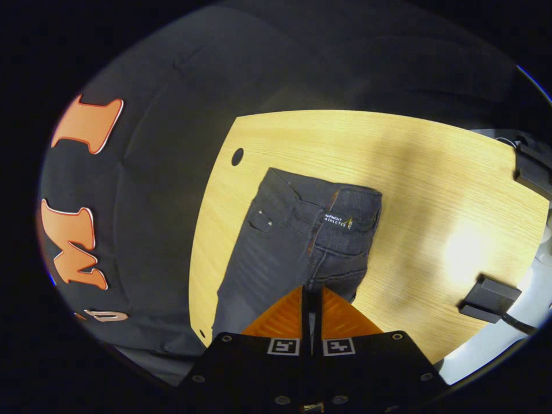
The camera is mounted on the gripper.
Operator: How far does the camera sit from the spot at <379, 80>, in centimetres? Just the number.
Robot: 49.9
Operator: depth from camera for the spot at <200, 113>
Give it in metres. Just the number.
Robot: 0.470
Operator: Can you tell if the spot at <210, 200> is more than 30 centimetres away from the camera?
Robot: yes
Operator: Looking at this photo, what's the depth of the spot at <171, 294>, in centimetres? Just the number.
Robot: 62.5
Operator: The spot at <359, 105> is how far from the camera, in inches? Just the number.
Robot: 24.3
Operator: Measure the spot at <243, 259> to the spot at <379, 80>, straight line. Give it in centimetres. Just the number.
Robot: 87.1
